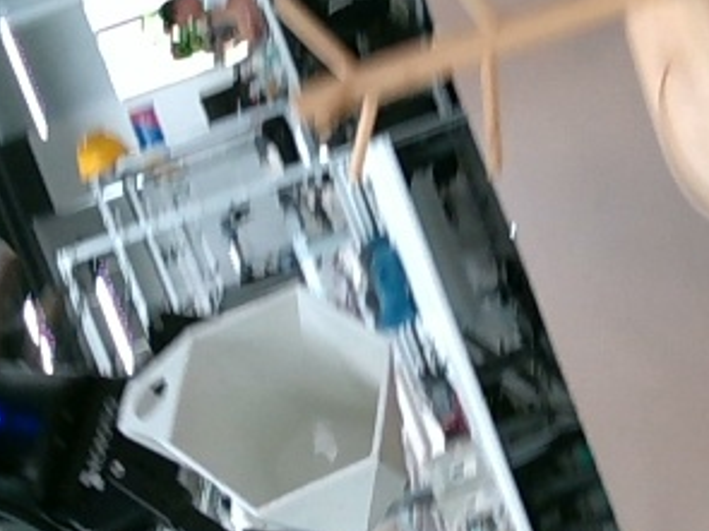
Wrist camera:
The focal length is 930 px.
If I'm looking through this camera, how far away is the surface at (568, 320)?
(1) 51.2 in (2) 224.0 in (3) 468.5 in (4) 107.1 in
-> 1
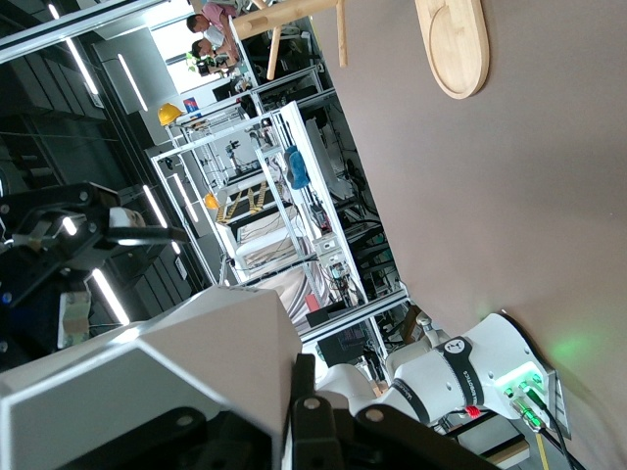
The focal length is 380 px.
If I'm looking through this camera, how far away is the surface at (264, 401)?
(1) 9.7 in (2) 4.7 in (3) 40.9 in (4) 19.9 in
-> 2
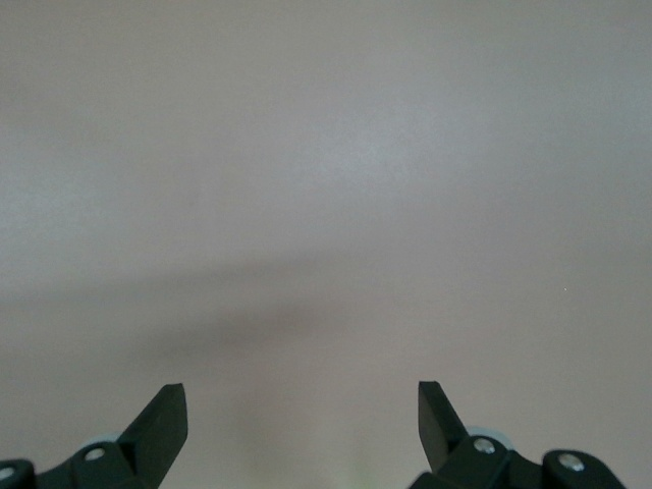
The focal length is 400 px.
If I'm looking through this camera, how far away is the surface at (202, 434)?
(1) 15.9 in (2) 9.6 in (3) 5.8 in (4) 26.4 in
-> 4
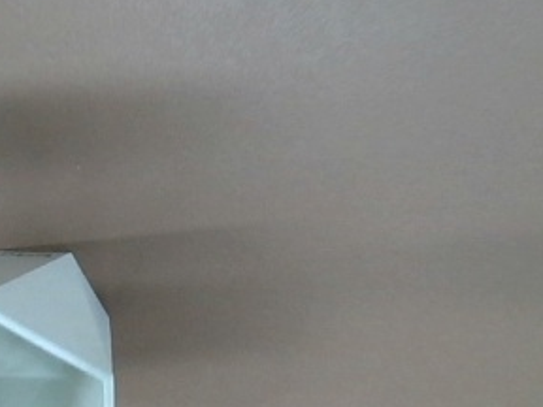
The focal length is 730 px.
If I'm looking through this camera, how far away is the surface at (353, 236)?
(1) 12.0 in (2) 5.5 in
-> 1
